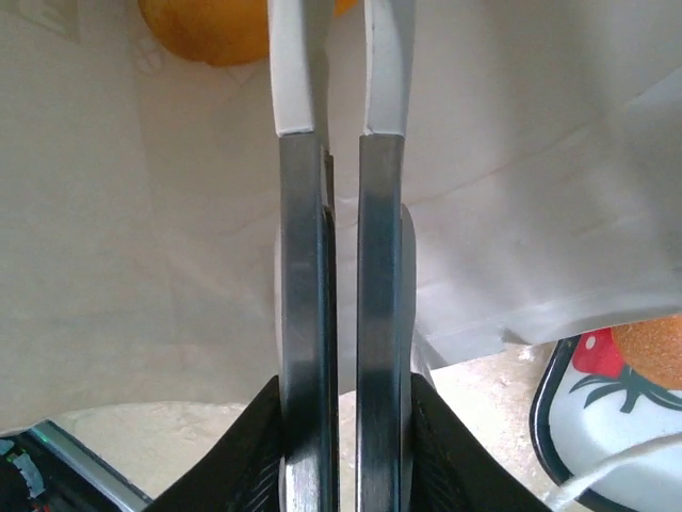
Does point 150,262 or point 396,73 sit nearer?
point 396,73

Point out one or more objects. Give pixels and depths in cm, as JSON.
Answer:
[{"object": "strawberry-print tray", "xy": [603, 437], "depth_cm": 18.6}]

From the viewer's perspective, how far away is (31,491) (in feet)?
1.057

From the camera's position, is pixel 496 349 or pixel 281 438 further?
pixel 496 349

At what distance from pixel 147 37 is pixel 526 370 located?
0.251 m

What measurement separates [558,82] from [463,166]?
4.7 centimetres

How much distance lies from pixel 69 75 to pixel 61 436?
0.272 m

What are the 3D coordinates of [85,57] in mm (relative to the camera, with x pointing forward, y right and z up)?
(231, -143, 110)

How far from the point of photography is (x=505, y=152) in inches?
6.83

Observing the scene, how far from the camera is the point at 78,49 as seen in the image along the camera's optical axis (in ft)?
0.759

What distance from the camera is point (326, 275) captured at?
74 millimetres

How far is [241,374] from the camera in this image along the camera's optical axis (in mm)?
250

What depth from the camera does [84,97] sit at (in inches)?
9.38

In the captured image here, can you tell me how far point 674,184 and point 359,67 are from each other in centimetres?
13.2

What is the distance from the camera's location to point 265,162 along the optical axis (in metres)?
0.211

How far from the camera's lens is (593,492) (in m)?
0.185

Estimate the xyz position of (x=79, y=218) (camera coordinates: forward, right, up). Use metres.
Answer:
(0.262, -0.166, 0.022)

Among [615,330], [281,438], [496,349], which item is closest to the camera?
[281,438]
